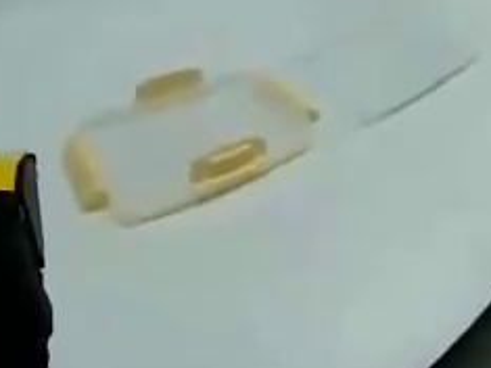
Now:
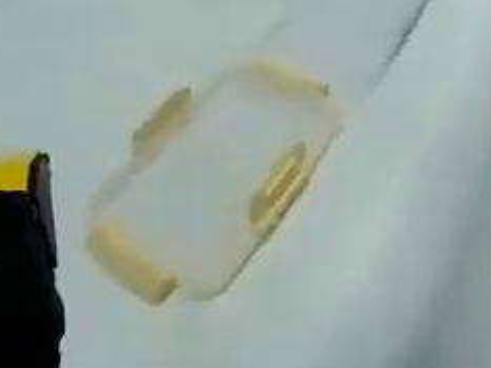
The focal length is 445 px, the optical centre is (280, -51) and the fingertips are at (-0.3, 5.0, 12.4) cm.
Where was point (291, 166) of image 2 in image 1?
[244, 150]
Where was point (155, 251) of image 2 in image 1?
[109, 173]
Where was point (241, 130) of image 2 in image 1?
[229, 118]
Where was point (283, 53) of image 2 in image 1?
[295, 77]
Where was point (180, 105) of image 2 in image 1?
[190, 81]
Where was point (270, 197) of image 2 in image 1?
[215, 167]
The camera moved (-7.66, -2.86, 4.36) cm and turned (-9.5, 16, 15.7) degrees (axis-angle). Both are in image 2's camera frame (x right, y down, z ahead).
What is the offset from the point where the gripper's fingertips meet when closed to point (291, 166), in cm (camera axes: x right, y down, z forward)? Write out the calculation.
In image 1: (244, 150)
Lens distortion: large, but it mostly cancels out here
Without the rotation = (244, 150) rotated by (9.5, -16, -15.7) degrees = (167, 93)
Parallax in x = 167 − 291 = -124 px
Pixels from centre = 167 − 280 = -113 px
Depth = (focal length × move right − pixels from centre × move ahead) / parallax = (445 × (-7.66) − (-113) × 4.36) / (-124) = (-3408.7 − (-492.68)) / (-124) = -2916.02 / (-124) = 23.5 cm
Right of the camera ≈ 0.6 cm
Down from the camera ≈ 12.5 cm
From the fingertips = (right, down, depth) − fingertips = (0.6, 12.5, 23.5) − (-0.3, 5.0, 12.4) = (0.9, 7.5, 11.1) cm
Would closing now pinch that exact spot? no
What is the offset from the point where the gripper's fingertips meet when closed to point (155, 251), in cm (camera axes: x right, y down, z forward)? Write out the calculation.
In image 1: (109, 173)
Lens distortion: too large to triangulate
Depth by eye ≈ 21.7 cm
Right of the camera ≈ -7.6 cm
Down from the camera ≈ 18.4 cm
From the fingertips = (right, down, depth) − fingertips = (-7.6, 18.4, 21.7) − (-0.3, 5.0, 12.4) = (-7.3, 13.4, 9.3) cm
Would closing now pinch that exact spot? no
